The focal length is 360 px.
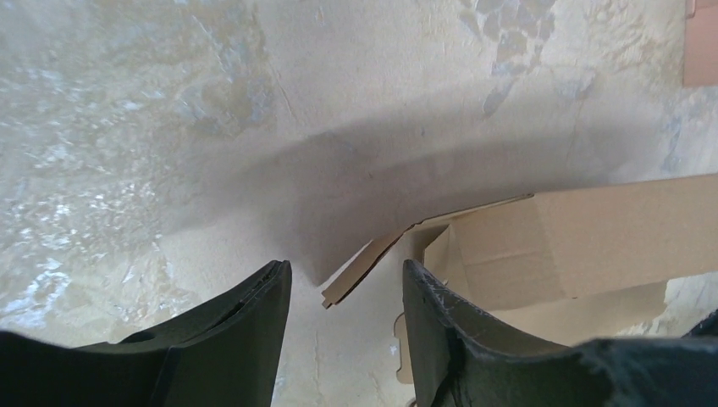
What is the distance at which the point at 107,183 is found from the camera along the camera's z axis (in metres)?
0.172

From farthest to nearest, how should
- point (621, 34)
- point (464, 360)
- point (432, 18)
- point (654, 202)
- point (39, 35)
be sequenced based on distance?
point (621, 34), point (432, 18), point (654, 202), point (39, 35), point (464, 360)

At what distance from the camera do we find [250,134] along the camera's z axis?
19.4 cm

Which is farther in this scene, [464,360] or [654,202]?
[654,202]

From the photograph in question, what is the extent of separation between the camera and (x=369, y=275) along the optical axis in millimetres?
243

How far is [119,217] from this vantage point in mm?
177

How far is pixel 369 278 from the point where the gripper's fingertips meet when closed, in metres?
0.099

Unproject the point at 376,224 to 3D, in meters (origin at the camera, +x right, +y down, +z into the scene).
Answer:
(0.008, 0.011, 0.238)

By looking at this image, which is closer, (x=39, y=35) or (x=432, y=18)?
(x=39, y=35)

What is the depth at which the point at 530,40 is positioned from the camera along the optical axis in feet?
0.854

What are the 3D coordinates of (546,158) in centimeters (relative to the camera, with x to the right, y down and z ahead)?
(14.7, -3.9, 29.2)

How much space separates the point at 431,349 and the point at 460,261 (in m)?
0.085

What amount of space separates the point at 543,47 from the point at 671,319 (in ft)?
1.274

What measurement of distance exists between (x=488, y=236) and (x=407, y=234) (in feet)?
0.280

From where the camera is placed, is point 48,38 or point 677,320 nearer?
point 48,38

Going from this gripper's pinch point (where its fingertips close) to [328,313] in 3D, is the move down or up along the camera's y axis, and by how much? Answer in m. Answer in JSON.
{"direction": "down", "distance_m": 0.044}

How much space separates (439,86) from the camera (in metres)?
0.237

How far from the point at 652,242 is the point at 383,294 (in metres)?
0.154

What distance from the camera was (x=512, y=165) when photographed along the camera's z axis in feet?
0.911

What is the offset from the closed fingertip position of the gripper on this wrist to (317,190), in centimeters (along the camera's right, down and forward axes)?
(-2.0, -3.5, 6.8)

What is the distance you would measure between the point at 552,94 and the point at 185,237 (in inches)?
10.88

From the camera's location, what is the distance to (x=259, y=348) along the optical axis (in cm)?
10.1

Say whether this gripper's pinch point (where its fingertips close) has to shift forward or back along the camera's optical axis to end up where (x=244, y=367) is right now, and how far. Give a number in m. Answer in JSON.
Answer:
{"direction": "back", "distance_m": 0.060}

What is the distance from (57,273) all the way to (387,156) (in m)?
0.182

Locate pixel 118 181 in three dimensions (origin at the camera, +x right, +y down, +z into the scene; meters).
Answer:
(-0.119, -0.012, 0.174)

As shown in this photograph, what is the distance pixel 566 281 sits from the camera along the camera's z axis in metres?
0.155

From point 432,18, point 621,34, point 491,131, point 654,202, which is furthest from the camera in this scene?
point 621,34
